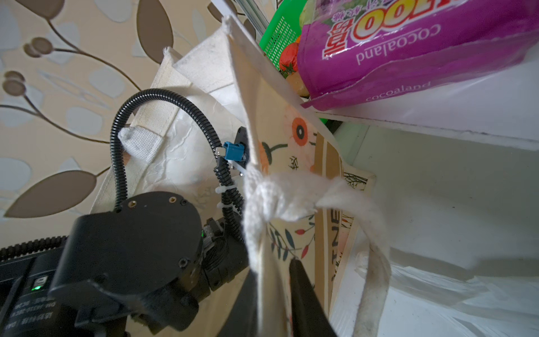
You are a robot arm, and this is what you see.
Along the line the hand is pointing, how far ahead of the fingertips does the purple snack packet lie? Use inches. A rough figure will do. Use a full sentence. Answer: The fingertips would draw level with the purple snack packet after a forward move of 3 in.
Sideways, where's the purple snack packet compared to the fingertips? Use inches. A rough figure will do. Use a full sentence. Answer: The off-center distance of the purple snack packet from the gripper centerline is 3 in right.
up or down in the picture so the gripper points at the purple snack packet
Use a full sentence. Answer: To point right at the purple snack packet, the image-frame shift for the gripper is up.
